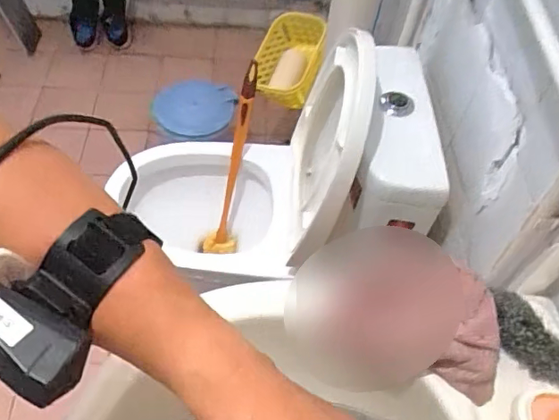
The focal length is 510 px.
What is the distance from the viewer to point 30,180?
0.887 ft

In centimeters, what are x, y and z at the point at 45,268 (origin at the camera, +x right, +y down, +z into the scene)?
(-11.5, 2.9, 25.1)

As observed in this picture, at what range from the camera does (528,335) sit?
51.4 cm

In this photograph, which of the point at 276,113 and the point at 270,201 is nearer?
the point at 270,201

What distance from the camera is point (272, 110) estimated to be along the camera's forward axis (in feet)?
6.218

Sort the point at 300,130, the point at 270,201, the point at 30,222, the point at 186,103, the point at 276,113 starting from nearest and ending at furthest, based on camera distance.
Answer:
the point at 30,222
the point at 300,130
the point at 270,201
the point at 186,103
the point at 276,113

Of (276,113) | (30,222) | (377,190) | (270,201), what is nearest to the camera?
(30,222)

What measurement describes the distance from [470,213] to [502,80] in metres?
0.213

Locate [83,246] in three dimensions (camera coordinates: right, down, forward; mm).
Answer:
(-96, 18, 251)

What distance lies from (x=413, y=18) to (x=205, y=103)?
616 millimetres

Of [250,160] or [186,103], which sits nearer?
[250,160]

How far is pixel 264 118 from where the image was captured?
1930mm

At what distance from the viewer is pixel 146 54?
7.336 feet

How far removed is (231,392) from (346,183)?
625 millimetres

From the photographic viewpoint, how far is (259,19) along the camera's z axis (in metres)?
2.272

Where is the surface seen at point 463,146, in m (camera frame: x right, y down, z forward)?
(0.318, -0.111, 0.902)

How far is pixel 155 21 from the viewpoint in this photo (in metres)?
2.236

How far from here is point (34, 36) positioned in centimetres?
196.1

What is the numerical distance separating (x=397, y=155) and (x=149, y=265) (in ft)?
2.100

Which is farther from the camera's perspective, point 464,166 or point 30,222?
point 464,166

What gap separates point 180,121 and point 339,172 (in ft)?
2.458

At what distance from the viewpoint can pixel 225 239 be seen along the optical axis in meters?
1.331

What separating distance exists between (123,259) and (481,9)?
2.712ft
